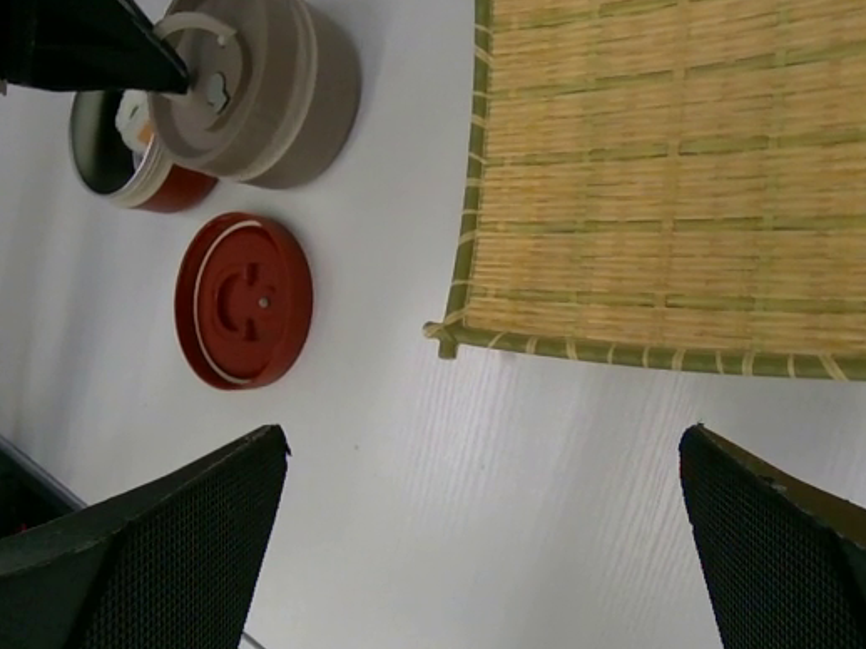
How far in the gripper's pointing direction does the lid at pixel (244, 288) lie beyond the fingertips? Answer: 0.232 m
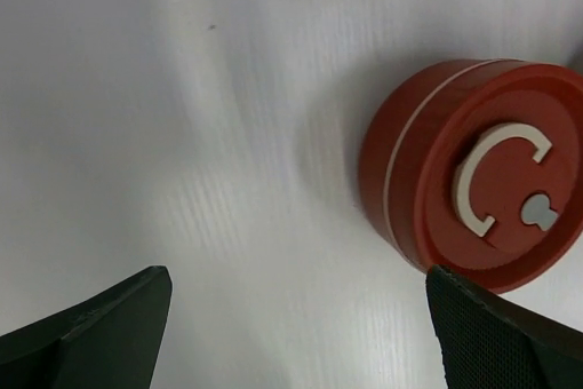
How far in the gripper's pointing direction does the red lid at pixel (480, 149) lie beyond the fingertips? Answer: 0.068 m
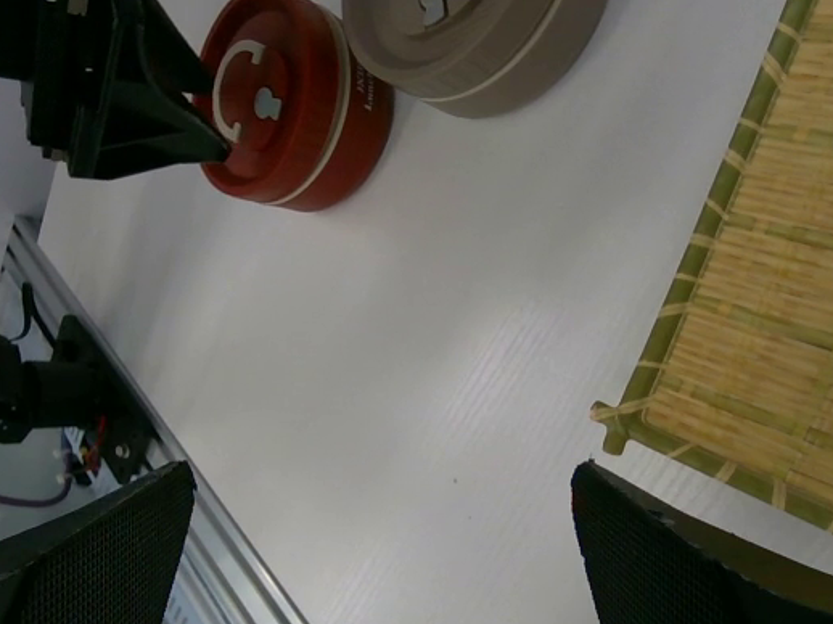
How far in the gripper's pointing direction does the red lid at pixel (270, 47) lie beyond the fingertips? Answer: 0.288 m
